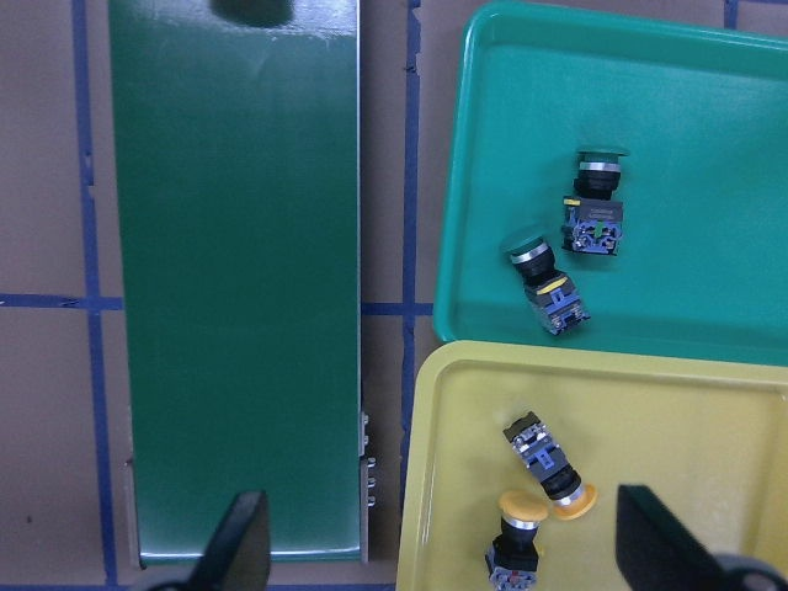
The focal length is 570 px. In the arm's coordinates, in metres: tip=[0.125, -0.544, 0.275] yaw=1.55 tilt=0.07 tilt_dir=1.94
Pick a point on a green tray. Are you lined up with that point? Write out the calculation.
Green tray: pixel (557, 80)
Spot straight below the gripper: (390, 338)
Error right in the image ≈ 0.127 m
Error up in the image ≈ 0.191 m
Image right, in the arm's axes = (cos(yaw), sin(yaw)) = (cos(1.55), sin(1.55)) = (0.021, 1.000)
Image up, in the arm's axes = (-sin(yaw), cos(yaw)) = (-1.000, 0.021)
Move = error right * image right + error up * image up = 0.127 * (0.021, 1.000) + 0.191 * (-1.000, 0.021) = (-0.188, 0.131) m
New position = tip + move = (0.125, -0.544) + (-0.188, 0.131) = (-0.063, -0.413) m
Length of the move = sqrt((-0.188)^2 + 0.131^2) = 0.229 m
Lined up (within 0.02 m)? 0.229 >= 0.02, so no
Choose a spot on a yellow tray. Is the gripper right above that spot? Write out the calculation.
Yellow tray: pixel (685, 427)
Spot straight below the gripper: (390, 338)
Error right in the image ≈ 0.239 m
Error up in the image ≈ -0.081 m
Image right, in the arm's axes = (cos(yaw), sin(yaw)) = (cos(1.55), sin(1.55)) = (0.021, 1.000)
Image up, in the arm's axes = (-sin(yaw), cos(yaw)) = (-1.000, 0.021)
Move = error right * image right + error up * image up = 0.239 * (0.021, 1.000) + (-0.081) * (-1.000, 0.021) = (0.086, 0.237) m
New position = tip + move = (0.125, -0.544) + (0.086, 0.237) = (0.211, -0.307) m
Length of the move = sqrt(0.086^2 + 0.237^2) = 0.252 m
Lined up (within 0.02 m)? 0.252 >= 0.02, so no
